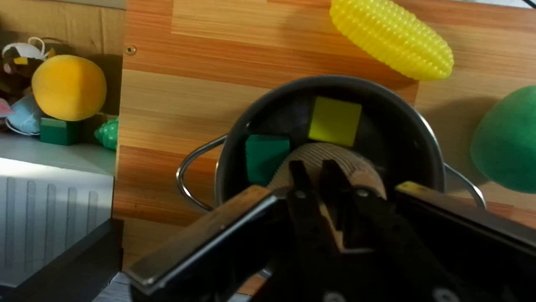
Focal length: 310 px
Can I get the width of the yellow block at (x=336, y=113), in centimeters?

2.9 centimeters

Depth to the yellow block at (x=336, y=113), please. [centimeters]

19.3 centimeters

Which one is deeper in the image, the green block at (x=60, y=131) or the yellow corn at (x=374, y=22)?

the green block

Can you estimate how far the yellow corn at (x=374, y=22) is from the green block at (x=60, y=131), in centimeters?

33.5 centimeters

